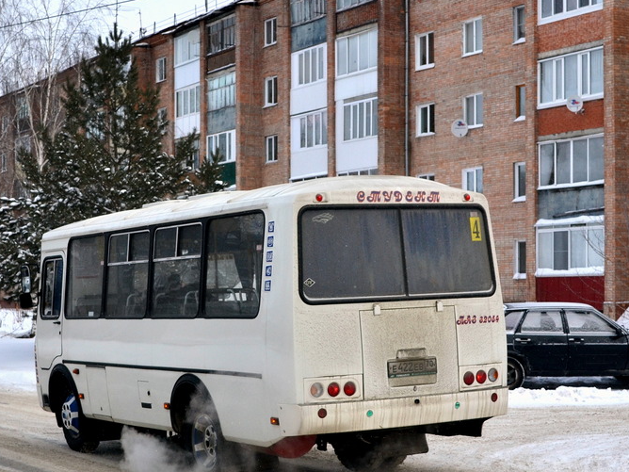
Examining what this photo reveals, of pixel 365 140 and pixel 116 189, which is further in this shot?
pixel 365 140

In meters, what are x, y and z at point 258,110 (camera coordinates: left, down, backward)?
(2.70, -6.04, -51.00)

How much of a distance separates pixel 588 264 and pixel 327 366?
2819 centimetres

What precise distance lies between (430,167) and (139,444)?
3163cm

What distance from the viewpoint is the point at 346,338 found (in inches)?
374

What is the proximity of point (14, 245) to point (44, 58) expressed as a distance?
16232 mm

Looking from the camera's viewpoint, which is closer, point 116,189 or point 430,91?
point 116,189

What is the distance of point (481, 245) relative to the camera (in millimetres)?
10586

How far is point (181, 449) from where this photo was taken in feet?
38.4

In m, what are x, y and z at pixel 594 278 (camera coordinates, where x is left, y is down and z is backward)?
(-9.19, 1.39, -35.88)

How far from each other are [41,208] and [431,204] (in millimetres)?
17060

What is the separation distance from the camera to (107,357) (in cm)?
1242

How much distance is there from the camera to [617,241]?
35176 millimetres

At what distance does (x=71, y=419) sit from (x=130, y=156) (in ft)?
40.6

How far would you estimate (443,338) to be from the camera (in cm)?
1000

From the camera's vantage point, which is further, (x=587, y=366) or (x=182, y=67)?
(x=182, y=67)

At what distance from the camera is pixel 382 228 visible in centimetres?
1006

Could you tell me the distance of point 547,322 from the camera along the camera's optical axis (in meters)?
21.1

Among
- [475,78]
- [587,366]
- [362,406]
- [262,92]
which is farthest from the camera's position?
[262,92]

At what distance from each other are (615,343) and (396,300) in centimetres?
1226

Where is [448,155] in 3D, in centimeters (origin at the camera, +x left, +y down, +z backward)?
(-521, -313, -4184)

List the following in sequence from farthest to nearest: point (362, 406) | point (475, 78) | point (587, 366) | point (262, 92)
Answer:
1. point (262, 92)
2. point (475, 78)
3. point (587, 366)
4. point (362, 406)

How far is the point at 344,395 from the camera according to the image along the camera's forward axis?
9.40 m
